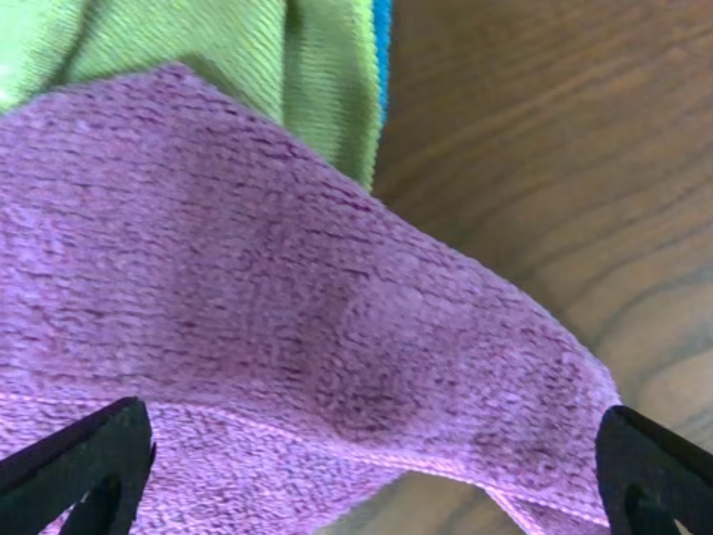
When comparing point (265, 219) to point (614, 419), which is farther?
point (265, 219)

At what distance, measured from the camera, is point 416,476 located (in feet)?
0.515

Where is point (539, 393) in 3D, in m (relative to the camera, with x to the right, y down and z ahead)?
(0.051, 0.035, 0.133)

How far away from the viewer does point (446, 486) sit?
0.516 ft

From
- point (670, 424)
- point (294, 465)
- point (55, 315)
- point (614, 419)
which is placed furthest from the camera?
point (670, 424)

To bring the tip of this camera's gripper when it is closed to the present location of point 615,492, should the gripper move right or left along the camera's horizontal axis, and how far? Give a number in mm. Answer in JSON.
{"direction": "right", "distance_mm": 45}

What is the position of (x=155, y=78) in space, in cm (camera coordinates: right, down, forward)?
(-4.9, -4.6, 11.9)

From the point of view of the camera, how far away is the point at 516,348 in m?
0.135

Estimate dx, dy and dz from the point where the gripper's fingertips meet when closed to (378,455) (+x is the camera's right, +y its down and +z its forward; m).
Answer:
(0.003, 0.013, 0.027)

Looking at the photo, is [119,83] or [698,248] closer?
[119,83]

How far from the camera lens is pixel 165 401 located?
0.122m

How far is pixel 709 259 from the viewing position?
0.167 metres

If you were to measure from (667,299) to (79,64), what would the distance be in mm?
197

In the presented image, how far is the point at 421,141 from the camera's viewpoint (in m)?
0.166

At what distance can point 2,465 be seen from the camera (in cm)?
6.7

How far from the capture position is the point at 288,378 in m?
0.125

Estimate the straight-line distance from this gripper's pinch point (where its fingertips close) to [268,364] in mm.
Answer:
39

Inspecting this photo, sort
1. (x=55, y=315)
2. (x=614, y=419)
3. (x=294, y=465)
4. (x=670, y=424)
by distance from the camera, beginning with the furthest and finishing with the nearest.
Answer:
(x=670, y=424) > (x=294, y=465) > (x=55, y=315) > (x=614, y=419)

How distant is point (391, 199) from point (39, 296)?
0.104 m

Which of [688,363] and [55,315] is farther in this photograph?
[688,363]

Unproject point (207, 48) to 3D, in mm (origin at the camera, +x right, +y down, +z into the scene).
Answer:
(-37, -55, 122)

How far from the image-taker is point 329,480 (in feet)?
0.465

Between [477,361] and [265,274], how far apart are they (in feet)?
0.205

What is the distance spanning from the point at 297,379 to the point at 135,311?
4.3 cm

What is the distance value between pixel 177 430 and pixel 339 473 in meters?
0.048

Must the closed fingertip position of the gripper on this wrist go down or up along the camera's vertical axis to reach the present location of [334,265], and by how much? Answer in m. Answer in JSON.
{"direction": "up", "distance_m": 0.035}

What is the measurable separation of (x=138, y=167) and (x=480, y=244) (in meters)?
0.107
